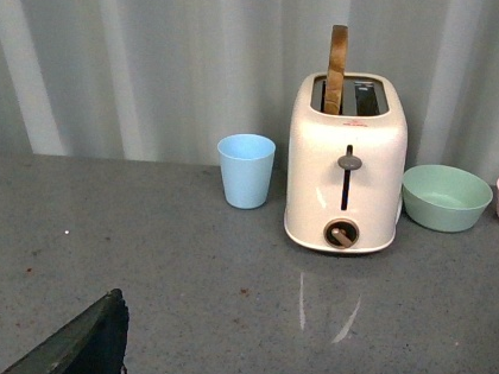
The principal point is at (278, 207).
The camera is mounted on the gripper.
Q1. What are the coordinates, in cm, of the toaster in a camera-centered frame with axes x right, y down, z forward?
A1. (6.8, -4.9, 47.8)

